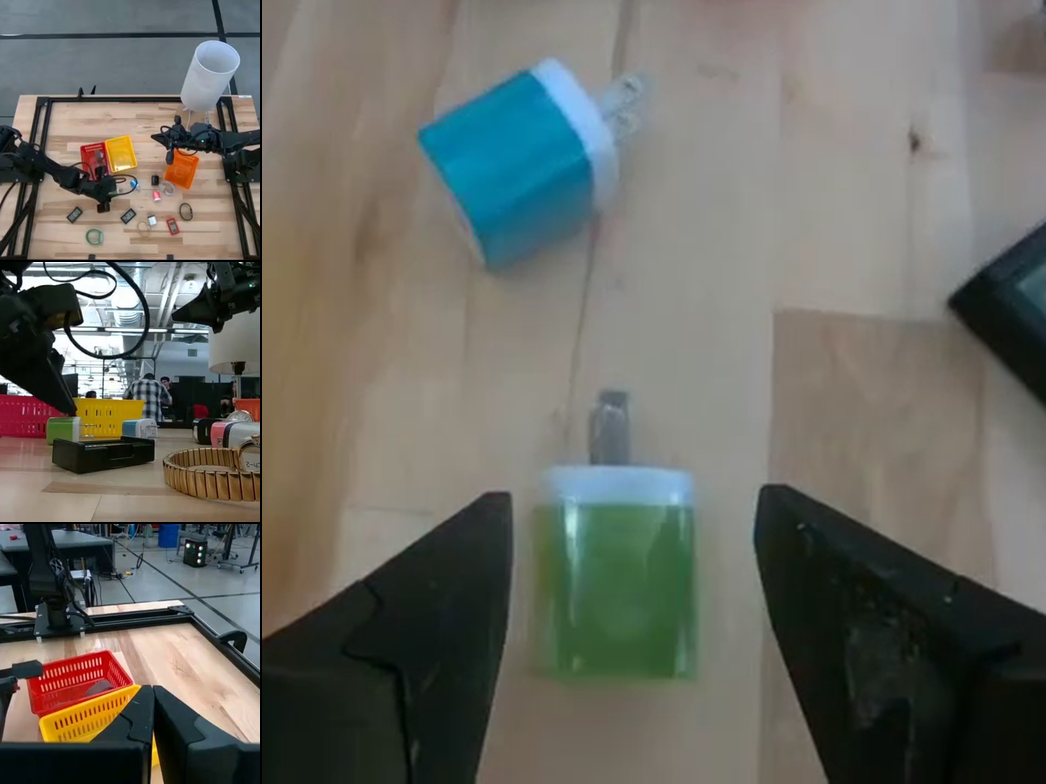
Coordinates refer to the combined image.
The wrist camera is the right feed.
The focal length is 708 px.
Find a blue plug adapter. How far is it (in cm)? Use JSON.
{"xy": [522, 159], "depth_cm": 14.0}
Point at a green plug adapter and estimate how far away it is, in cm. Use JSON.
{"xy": [617, 571], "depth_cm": 11.3}
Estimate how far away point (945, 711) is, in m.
0.062
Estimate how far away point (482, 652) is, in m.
0.084
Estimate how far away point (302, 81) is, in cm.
18.1
